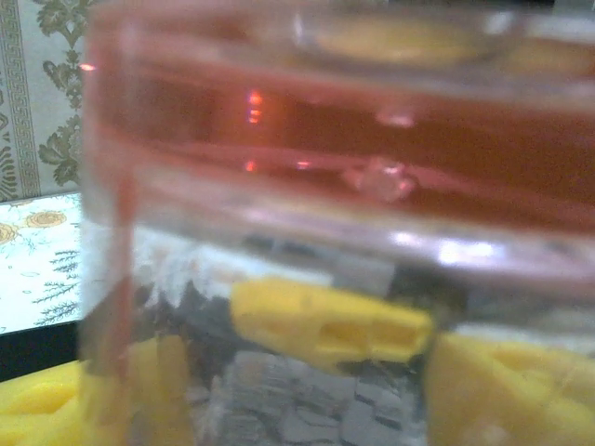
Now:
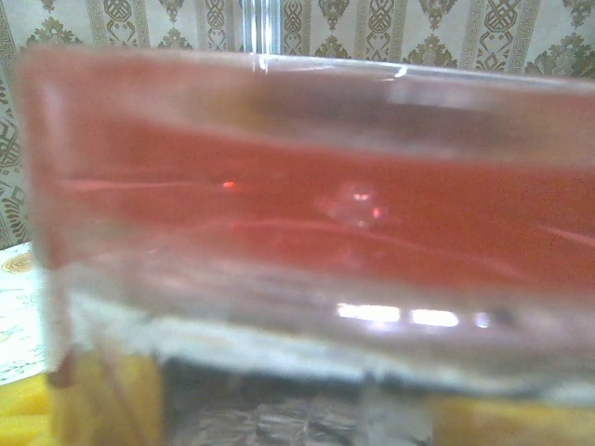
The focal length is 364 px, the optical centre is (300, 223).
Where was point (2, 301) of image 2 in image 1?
out of view
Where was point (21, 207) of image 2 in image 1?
out of view
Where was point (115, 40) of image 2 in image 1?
out of view
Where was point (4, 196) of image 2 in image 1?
out of view
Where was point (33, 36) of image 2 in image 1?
out of view
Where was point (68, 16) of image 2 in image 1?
out of view
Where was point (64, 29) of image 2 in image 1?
out of view
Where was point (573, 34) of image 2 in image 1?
out of view
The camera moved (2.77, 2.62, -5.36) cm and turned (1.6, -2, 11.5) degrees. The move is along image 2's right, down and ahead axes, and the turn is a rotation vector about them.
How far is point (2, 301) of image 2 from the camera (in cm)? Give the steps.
Same point in image 1: out of view, so can't triangulate
Depth by eye: about 26.3 cm
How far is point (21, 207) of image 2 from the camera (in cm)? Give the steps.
Same point in image 1: out of view, so can't triangulate
Depth by eye: about 36.9 cm
